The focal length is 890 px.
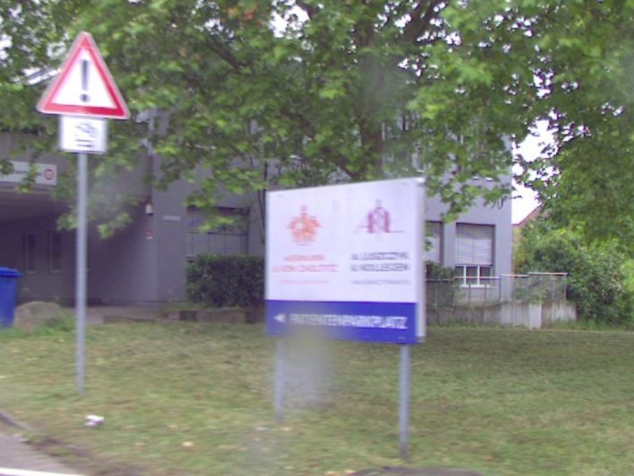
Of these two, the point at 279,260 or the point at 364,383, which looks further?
the point at 364,383

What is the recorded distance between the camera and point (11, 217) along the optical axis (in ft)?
104

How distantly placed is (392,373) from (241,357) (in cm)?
199

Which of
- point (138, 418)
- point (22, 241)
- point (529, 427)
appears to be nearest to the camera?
point (138, 418)

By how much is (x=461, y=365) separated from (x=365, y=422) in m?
5.54

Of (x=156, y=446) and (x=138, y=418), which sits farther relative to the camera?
(x=138, y=418)

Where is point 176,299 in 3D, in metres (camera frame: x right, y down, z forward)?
(-3.46, 1.43, 21.62)

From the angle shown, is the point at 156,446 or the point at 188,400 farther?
the point at 188,400

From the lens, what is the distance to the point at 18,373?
891 cm

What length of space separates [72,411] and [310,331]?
2.14 metres

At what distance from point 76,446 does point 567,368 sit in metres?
10.1

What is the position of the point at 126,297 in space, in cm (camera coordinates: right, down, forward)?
(-554, 165, 2549)

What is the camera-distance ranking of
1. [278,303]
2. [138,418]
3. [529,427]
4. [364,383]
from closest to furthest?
[138,418], [278,303], [529,427], [364,383]

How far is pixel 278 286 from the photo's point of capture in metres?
7.69

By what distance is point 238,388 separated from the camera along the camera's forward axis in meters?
9.27

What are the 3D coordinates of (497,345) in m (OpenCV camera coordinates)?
(3.22, 1.91, 16.78)

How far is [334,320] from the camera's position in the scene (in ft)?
24.1

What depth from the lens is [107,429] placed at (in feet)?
22.4

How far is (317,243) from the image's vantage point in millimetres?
7439

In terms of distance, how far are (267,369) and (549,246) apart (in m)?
29.3

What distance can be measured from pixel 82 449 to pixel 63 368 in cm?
307

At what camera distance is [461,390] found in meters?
10.7

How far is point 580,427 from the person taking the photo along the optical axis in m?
9.01
